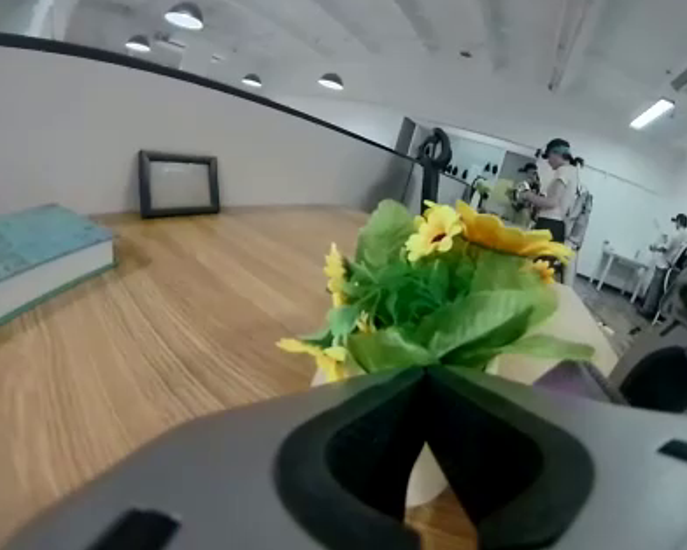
[request] The spot at (395,53) further away than the spot at (391,9)?
1) Yes
2) No
[reply] 1)
[request] The spot at (652,141) further away than the spot at (246,384)?
1) No
2) Yes
[reply] 2)
[request] The spot at (300,235) further away than the spot at (291,176)?
1) No
2) Yes
[reply] 1)
[request] Give me the depth of the spot at (346,55).
1) 489 centimeters
2) 247 centimeters
[reply] 1)
[request] Can you measure the spot at (391,9) to the spot at (291,176)?
1) 468 centimeters
2) 238 centimeters
3) 334 centimeters
4) 657 centimeters
[reply] 1)
